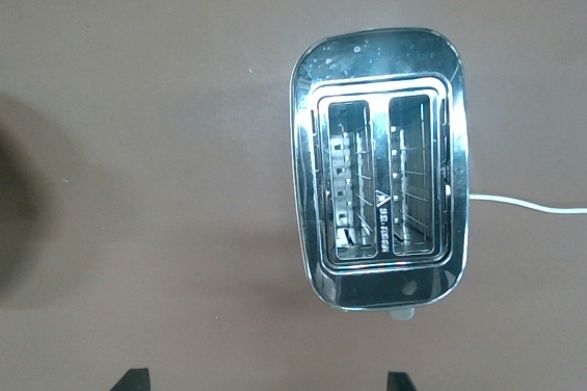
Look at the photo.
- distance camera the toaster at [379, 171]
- 14.6 inches.
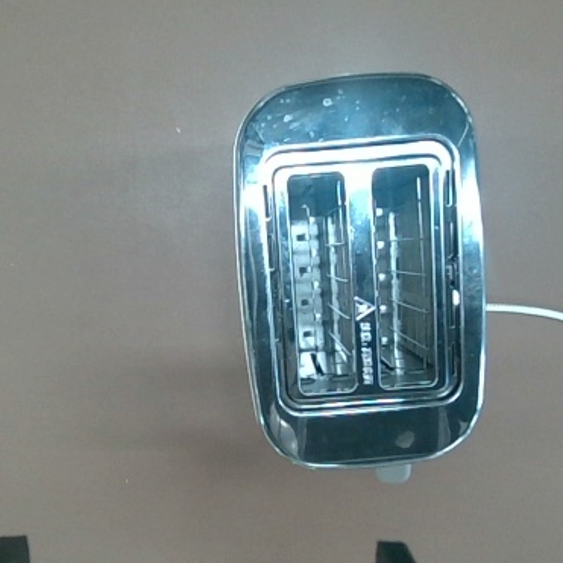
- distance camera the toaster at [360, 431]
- 15.2 inches.
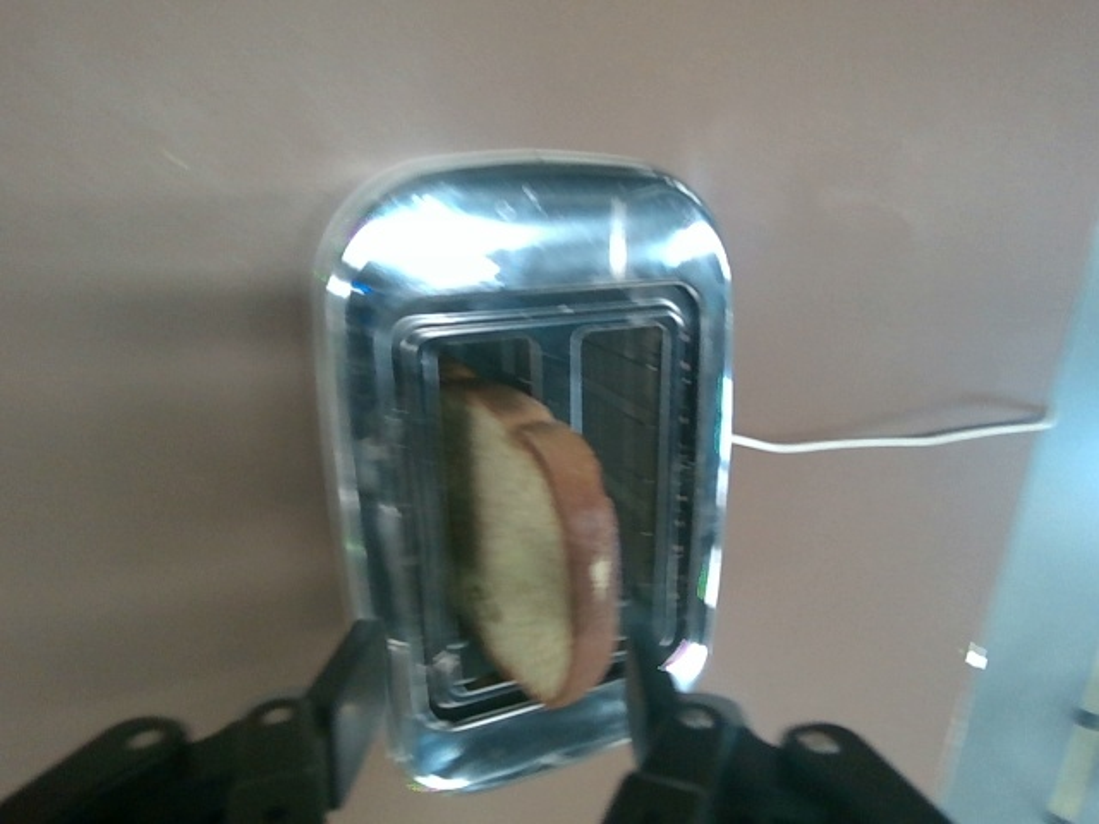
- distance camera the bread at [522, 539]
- 8.7 inches.
